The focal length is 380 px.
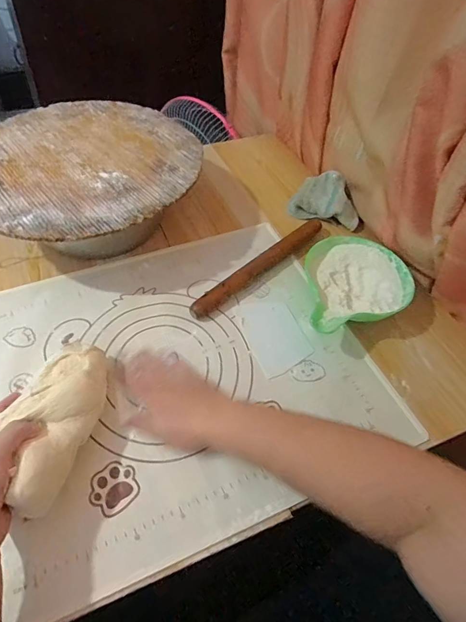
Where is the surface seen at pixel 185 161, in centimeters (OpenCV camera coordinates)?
(-7.4, -23.0, 55.2)

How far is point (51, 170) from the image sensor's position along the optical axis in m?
0.51

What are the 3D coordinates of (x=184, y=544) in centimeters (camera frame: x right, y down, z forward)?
(-5.0, 22.7, 38.8)

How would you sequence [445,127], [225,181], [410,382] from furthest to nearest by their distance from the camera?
[225,181]
[410,382]
[445,127]

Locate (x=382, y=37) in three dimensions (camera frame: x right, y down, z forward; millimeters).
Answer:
(202, -373, 501)

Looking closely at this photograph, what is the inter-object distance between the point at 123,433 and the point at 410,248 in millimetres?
472

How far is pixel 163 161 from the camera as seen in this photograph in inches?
21.49

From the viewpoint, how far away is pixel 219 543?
15.47 inches

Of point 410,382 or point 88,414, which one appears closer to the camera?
point 88,414

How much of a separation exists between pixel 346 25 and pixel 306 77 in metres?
0.12

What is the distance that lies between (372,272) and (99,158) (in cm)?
44.7

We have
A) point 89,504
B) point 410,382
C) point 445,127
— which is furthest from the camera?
point 410,382

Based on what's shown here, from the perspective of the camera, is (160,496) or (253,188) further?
(253,188)

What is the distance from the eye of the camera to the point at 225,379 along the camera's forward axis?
1.626ft

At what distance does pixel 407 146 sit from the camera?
520 mm

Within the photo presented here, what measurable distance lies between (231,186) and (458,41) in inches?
16.45

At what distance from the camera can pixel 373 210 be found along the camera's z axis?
2.214ft

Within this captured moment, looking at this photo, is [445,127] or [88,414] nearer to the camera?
[88,414]

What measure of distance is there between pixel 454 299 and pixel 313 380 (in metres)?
0.25

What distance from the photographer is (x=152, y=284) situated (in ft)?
1.86

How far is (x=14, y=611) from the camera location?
13.48 inches

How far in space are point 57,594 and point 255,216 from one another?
583 millimetres

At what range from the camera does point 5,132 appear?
562 mm
